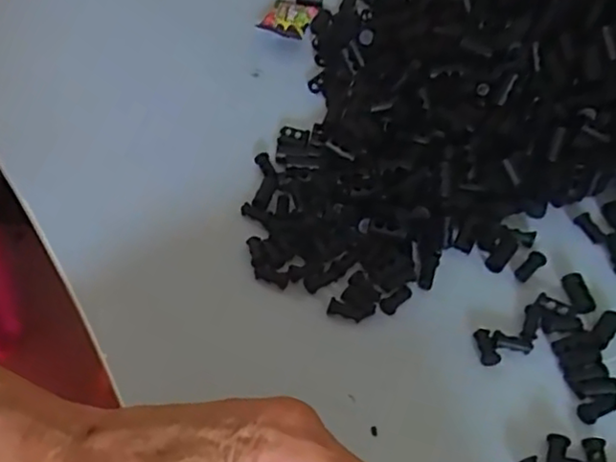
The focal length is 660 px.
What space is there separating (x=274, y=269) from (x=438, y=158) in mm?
106

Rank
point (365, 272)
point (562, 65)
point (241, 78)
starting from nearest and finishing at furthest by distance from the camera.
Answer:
1. point (365, 272)
2. point (562, 65)
3. point (241, 78)

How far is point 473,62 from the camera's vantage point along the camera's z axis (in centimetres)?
38.0

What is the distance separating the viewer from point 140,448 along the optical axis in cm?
19.9

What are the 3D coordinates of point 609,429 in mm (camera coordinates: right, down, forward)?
(118, 80, 283)

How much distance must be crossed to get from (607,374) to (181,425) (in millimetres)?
188

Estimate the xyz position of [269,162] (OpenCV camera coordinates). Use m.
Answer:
(-0.022, -0.037, 0.360)

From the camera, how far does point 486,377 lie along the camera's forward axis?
298 millimetres

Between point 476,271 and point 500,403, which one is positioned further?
point 476,271

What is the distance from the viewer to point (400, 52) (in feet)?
1.312

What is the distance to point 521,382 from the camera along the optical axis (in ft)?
0.977

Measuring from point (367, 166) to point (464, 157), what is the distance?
50 mm

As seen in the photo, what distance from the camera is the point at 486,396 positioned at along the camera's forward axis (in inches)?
11.48

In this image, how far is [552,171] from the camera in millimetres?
360

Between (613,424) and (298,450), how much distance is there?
151mm

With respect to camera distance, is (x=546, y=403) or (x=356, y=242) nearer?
(x=546, y=403)

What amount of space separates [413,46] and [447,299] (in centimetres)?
16.0

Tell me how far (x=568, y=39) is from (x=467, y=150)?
71mm

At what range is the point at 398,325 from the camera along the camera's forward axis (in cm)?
31.0

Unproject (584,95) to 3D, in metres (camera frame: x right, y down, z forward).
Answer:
(0.138, -0.069, 0.369)

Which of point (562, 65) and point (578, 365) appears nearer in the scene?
point (578, 365)

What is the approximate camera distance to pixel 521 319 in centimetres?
31.6

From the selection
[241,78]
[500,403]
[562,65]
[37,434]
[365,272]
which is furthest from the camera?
[241,78]
